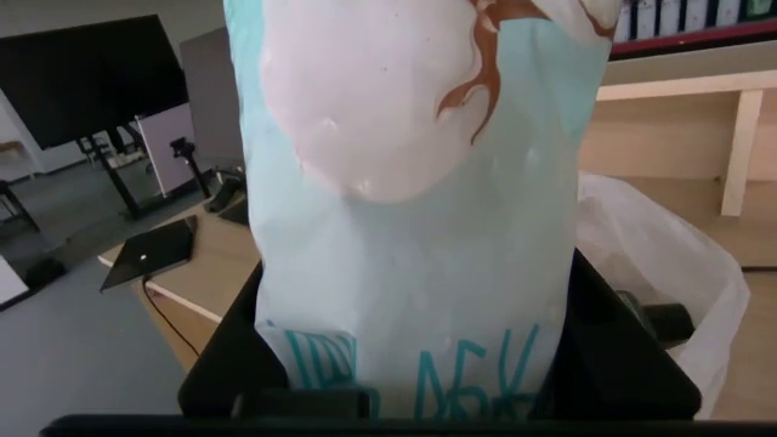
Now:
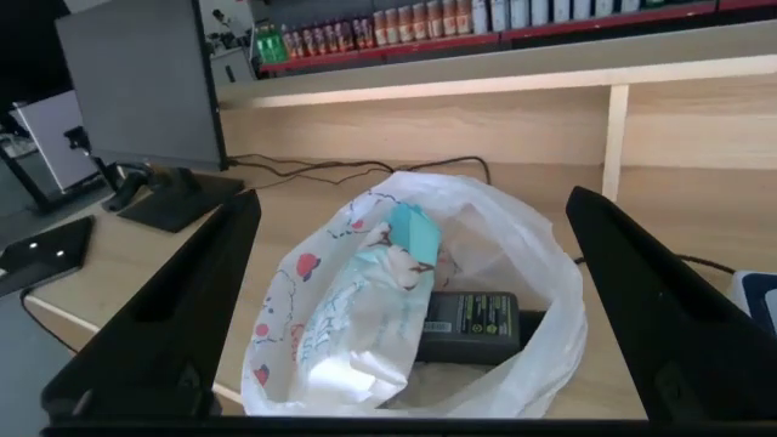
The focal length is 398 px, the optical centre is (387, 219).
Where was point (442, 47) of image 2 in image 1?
hidden
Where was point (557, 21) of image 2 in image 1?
[641, 37]
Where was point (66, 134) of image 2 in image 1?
[171, 144]
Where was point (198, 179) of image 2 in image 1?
hidden
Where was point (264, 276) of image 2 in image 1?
hidden
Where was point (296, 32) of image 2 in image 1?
hidden
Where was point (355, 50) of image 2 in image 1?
hidden
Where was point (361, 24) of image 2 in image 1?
hidden
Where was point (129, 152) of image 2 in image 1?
[233, 158]
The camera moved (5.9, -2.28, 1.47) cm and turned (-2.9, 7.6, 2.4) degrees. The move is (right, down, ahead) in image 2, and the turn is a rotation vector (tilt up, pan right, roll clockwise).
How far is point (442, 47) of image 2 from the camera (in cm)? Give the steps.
Same point in image 1: hidden, so can't triangulate
Depth ≈ 204.0 cm
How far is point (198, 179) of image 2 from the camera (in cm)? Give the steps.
Same point in image 1: hidden, so can't triangulate
Depth ≈ 83.7 cm
